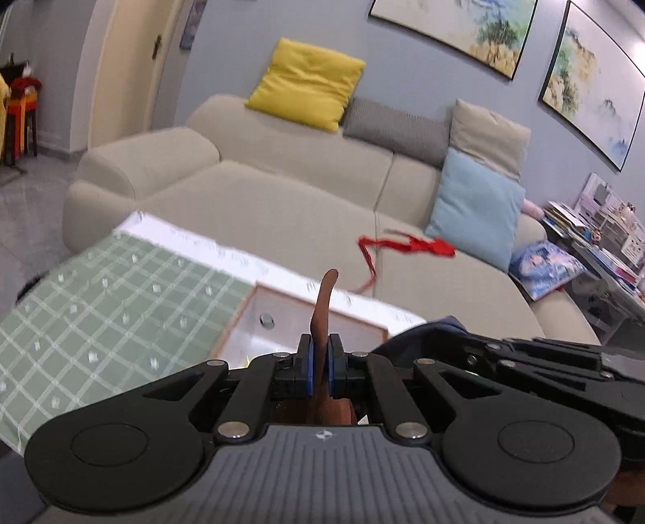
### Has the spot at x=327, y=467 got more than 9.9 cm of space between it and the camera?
nope

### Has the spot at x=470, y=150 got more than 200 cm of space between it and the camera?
nope

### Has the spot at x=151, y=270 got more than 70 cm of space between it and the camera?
nope

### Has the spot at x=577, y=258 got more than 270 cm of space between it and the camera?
nope

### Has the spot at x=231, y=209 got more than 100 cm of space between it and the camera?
nope

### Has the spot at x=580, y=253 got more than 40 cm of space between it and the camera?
yep

